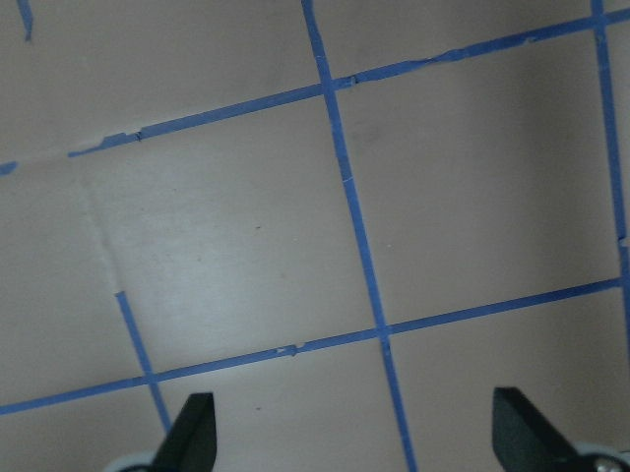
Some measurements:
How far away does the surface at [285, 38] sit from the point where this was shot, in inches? 15.8 inches
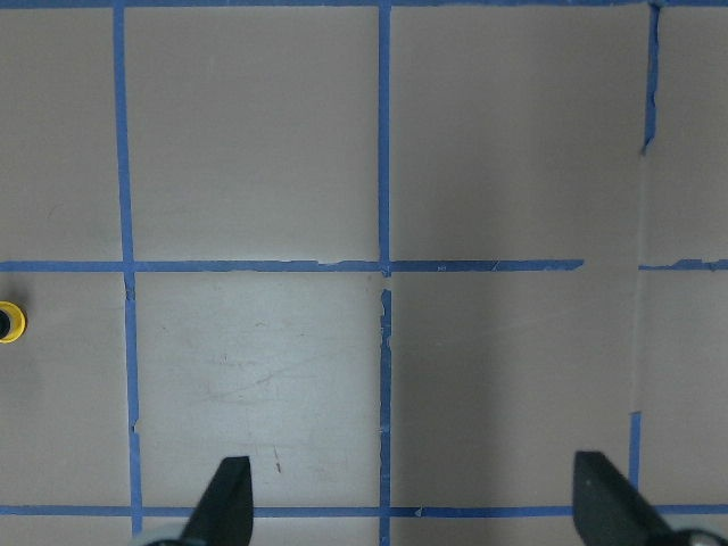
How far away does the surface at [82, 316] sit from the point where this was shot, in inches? 19.5 inches
